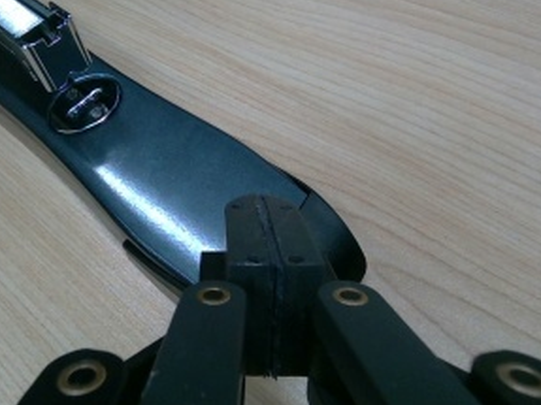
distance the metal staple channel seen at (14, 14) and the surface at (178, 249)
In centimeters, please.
9.2 centimeters
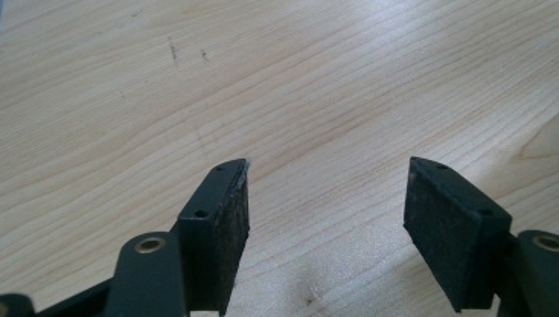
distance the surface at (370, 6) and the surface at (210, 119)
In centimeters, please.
13.5 centimeters
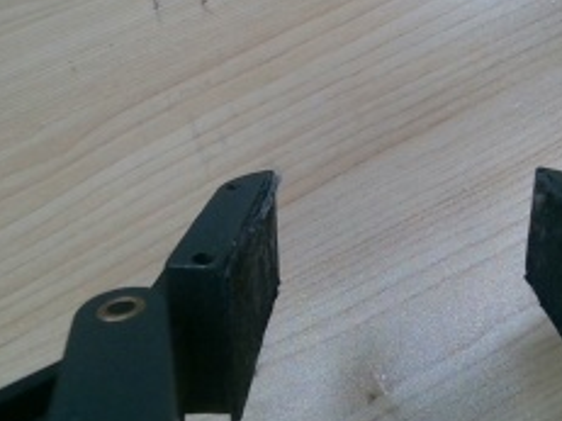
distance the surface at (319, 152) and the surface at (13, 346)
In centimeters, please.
11.5 centimeters
